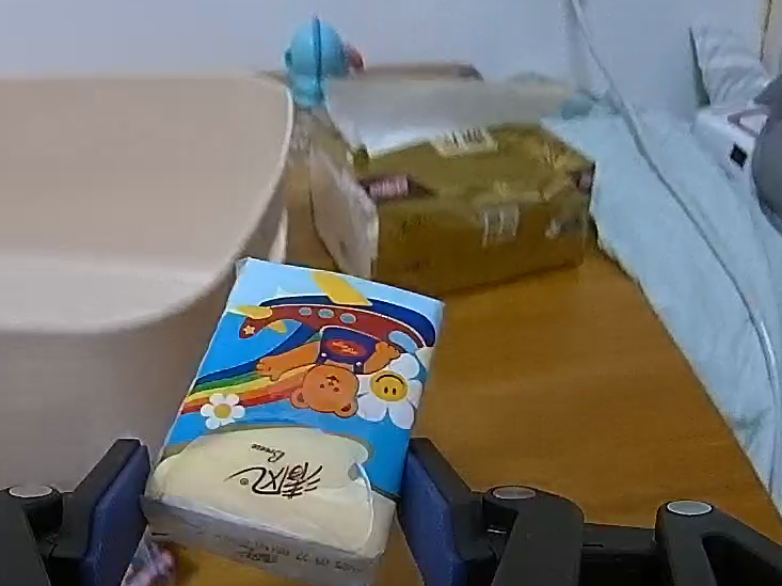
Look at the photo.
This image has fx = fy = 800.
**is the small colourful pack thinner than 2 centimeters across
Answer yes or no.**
No

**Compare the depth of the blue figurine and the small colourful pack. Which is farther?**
The blue figurine

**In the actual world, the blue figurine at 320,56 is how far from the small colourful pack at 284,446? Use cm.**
51.4 centimeters

